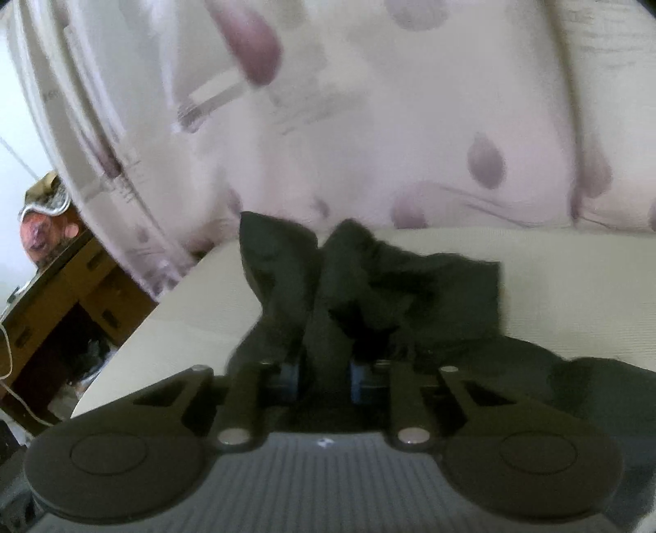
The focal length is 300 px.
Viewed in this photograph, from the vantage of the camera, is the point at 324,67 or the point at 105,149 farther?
the point at 105,149

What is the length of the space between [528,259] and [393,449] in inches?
14.85

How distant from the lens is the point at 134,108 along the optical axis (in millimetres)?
473

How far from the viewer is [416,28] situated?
0.254 m

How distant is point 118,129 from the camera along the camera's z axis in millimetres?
496

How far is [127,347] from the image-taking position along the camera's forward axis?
0.551 metres

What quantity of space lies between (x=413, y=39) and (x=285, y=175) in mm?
320

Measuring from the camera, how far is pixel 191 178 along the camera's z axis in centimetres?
60.4

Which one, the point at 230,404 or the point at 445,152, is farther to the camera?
the point at 445,152

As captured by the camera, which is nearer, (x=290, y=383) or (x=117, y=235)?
(x=290, y=383)

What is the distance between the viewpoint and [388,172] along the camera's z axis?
0.423 metres

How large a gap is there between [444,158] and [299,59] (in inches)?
9.10

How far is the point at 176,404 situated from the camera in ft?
0.204

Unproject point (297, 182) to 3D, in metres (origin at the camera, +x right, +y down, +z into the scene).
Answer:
(-0.048, -0.167, 0.512)

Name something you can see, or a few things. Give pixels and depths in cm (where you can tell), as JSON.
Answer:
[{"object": "black garment", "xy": [368, 287]}, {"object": "pale bed", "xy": [553, 287], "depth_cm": 28.4}]

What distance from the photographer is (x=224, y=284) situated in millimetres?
580

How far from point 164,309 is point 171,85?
0.471 metres

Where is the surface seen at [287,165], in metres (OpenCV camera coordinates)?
(-0.063, -0.193, 0.495)
